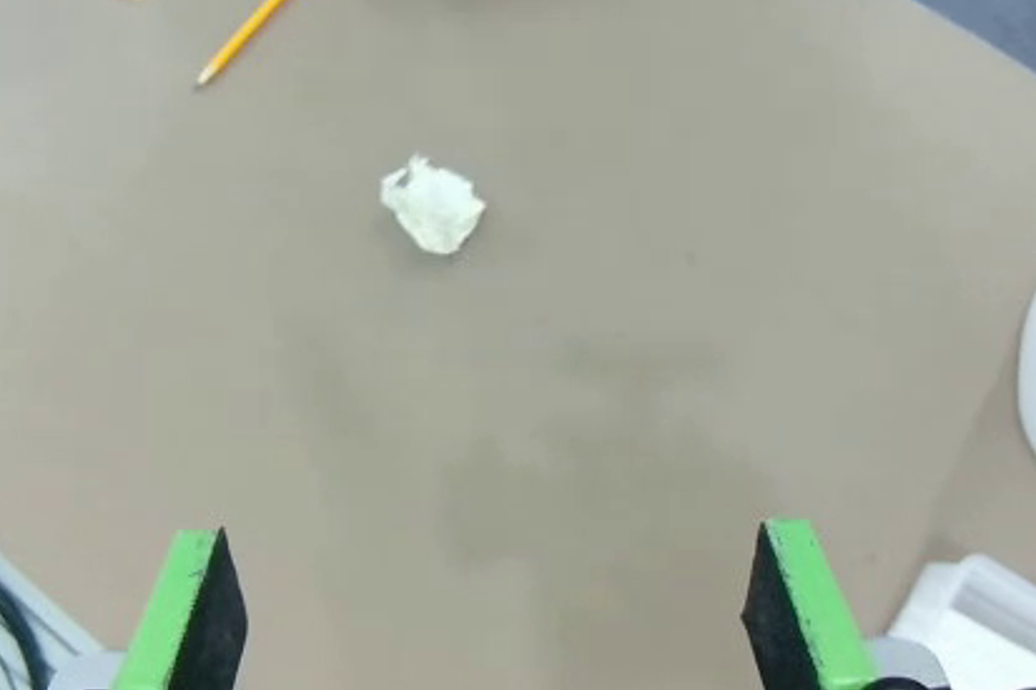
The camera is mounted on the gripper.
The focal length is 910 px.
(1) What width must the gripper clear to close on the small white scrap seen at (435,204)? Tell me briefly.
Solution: Probably around 0.053 m.
